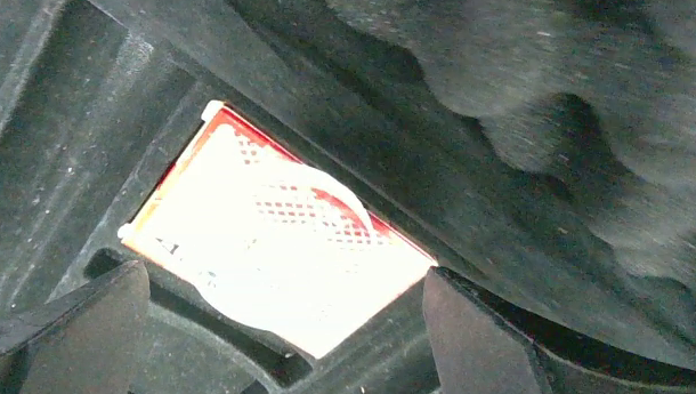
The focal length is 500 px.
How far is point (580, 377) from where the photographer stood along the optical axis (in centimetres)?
7.1

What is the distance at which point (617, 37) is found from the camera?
0.083m

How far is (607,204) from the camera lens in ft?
0.380

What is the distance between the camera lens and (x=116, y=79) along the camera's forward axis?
0.514 ft

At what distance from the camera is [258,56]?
0.326ft

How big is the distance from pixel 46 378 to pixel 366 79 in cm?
8.9

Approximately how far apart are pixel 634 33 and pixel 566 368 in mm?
51

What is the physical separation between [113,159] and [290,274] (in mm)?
75

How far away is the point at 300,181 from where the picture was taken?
0.157 metres

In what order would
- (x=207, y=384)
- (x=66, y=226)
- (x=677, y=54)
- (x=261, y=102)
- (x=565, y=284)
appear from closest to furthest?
(x=677, y=54), (x=261, y=102), (x=565, y=284), (x=66, y=226), (x=207, y=384)

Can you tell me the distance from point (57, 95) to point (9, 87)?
0.016 metres

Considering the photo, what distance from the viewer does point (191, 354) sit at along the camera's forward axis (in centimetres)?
22.5

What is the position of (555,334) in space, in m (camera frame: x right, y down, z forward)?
(0.037, 0.025, 0.094)

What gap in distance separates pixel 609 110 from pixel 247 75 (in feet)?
0.220

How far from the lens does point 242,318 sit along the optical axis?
0.179 meters

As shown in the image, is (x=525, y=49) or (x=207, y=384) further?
(x=207, y=384)

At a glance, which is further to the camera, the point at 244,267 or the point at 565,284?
the point at 244,267

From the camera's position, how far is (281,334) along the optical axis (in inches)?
7.48

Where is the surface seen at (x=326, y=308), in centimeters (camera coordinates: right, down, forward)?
(-0.8, 4.1, 18.2)

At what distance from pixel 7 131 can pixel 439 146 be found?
0.440 feet

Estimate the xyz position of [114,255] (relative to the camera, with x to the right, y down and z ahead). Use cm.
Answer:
(-8.8, 2.2, 17.8)

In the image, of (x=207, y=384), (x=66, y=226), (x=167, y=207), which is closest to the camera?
(x=167, y=207)

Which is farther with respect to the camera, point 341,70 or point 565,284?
point 565,284
